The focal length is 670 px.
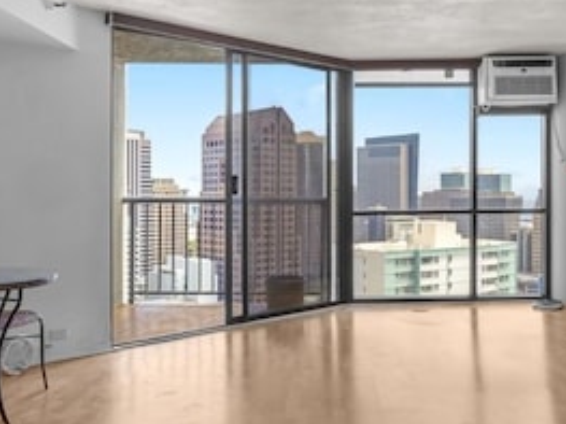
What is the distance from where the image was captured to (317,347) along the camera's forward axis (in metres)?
4.90

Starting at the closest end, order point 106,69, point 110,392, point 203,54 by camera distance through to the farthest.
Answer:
1. point 110,392
2. point 106,69
3. point 203,54

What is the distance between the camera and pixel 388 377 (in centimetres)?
403

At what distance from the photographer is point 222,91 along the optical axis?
5.60 metres

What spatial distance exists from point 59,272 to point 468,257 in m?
3.95

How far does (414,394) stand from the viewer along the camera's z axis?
12.0ft

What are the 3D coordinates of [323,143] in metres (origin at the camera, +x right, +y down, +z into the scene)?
(0.40, -0.66, 6.40)

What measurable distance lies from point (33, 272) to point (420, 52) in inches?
162

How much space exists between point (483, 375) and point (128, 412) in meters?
2.06

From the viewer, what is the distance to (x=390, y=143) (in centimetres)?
669

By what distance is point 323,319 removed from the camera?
19.7 feet

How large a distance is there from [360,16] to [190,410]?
295 centimetres

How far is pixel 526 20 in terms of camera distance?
4.96 metres

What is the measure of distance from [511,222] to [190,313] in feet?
10.8

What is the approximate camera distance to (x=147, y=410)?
11.7 ft

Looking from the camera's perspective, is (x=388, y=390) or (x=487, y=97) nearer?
(x=388, y=390)

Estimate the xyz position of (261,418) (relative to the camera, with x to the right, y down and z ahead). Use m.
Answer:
(-0.10, 1.02, 3.36)

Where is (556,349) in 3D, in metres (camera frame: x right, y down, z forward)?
(1.94, 0.98, 4.63)

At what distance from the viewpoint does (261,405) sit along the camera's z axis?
11.7ft

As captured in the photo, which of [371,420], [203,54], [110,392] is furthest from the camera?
[203,54]

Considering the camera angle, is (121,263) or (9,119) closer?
(9,119)

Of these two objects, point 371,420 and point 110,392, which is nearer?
point 371,420

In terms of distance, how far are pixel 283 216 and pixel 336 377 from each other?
220cm
